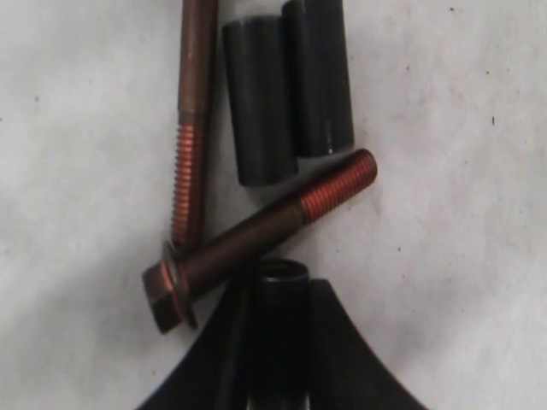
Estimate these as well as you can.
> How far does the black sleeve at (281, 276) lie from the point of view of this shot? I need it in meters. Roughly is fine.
approx. 0.10m
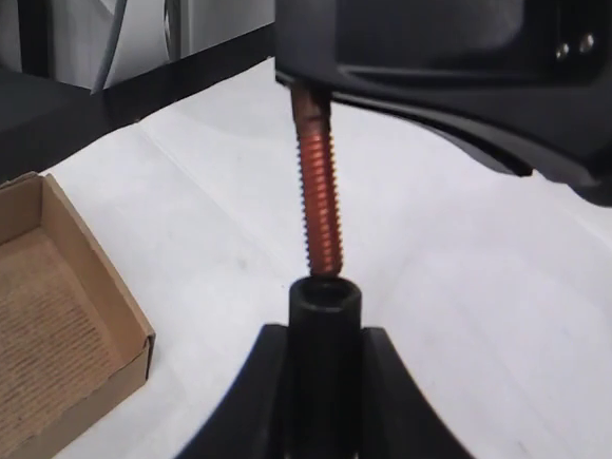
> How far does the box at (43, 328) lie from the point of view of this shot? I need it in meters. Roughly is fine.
approx. 0.31m
